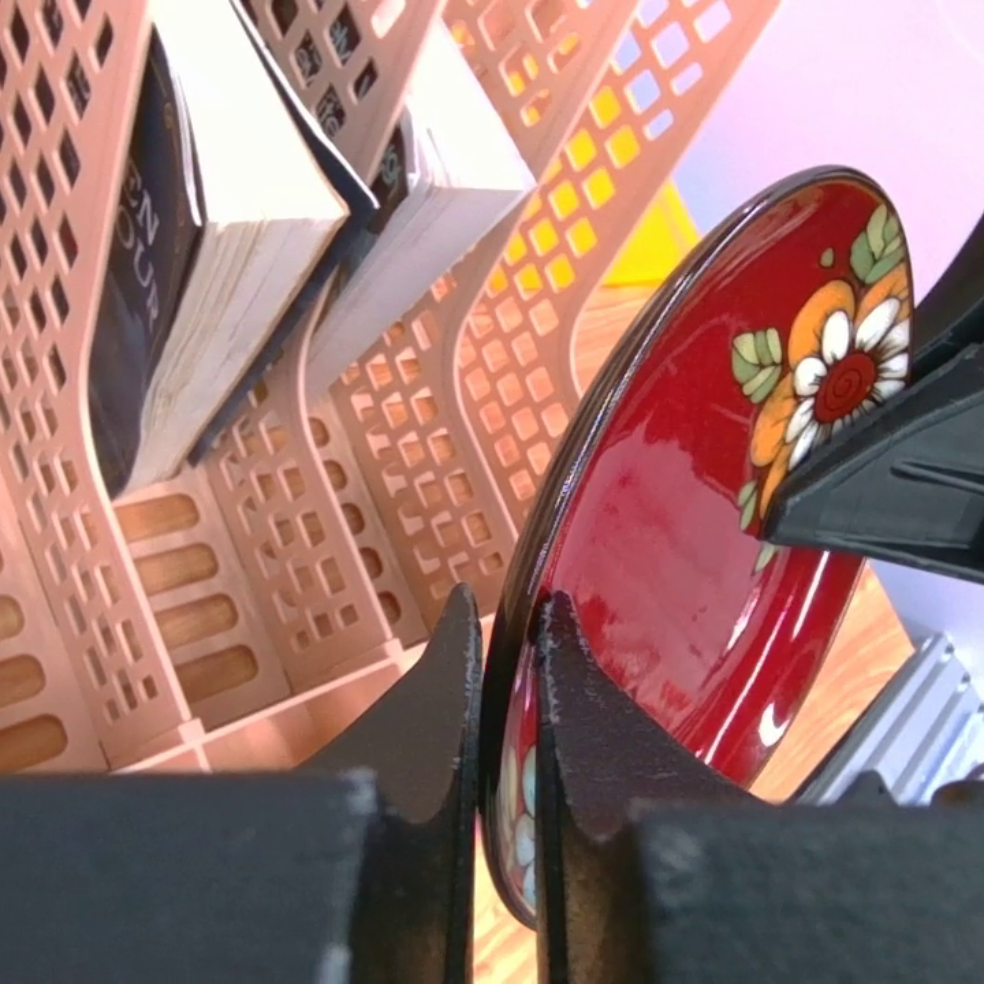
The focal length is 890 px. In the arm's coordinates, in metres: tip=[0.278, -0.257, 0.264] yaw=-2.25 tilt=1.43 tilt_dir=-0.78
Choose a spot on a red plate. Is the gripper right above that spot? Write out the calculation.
Red plate: pixel (756, 357)
Going straight down, the gripper lands at: (512, 613)
Offset right in the picture ≈ 0.043 m
Offset up in the picture ≈ 0.059 m
Picture right, in the arm's axes = (cos(yaw), sin(yaw)) = (cos(-2.25), sin(-2.25)) = (-0.628, -0.778)
Picture up, in the arm's axes = (-sin(yaw), cos(yaw)) = (0.778, -0.628)
Move = offset right · picture right + offset up · picture up = 0.043 · (-0.628, -0.778) + 0.059 · (0.778, -0.628) = (0.019, -0.071) m
Goal = tip + move = (0.278, -0.257) + (0.019, -0.071) = (0.297, -0.328) m
Length of the move = √(0.019² + (-0.071)²) = 0.073 m
Lined up (within 0.02 m)? 0.073 ≥ 0.02, so no
